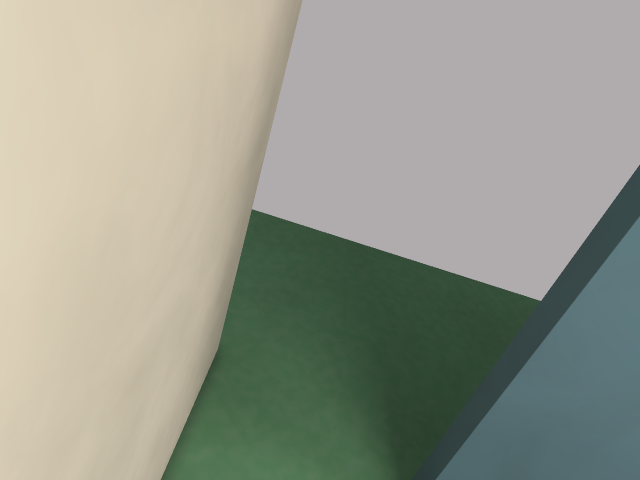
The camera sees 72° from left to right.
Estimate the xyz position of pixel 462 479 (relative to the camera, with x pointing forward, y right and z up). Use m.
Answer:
(1.106, 0.355, -0.597)

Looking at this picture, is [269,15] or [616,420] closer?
[269,15]

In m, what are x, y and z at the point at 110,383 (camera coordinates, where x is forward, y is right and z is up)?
(0.478, -0.226, -0.155)

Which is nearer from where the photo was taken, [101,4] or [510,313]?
[101,4]

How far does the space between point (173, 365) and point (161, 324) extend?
0.221 meters

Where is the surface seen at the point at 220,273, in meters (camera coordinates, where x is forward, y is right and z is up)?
(1.026, -0.230, -0.078)

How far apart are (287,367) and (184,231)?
1.062 meters

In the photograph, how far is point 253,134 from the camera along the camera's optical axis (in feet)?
2.882

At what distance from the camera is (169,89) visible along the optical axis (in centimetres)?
38.5

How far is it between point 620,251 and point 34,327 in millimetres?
835

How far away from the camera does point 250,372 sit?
58.23 inches

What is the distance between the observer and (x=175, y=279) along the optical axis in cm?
61.9

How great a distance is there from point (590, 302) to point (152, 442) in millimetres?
854

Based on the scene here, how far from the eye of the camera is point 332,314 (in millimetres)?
1848

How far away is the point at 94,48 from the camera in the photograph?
0.256 metres

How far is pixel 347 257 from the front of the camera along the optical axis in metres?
2.251

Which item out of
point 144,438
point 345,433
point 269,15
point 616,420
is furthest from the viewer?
point 345,433

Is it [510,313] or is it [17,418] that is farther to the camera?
[510,313]

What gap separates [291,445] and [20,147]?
1265 mm

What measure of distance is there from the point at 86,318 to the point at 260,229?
187.6 centimetres

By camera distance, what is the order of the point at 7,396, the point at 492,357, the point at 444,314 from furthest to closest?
1. the point at 444,314
2. the point at 492,357
3. the point at 7,396

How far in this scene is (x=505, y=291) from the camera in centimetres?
243.1

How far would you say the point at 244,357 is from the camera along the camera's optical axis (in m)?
1.524
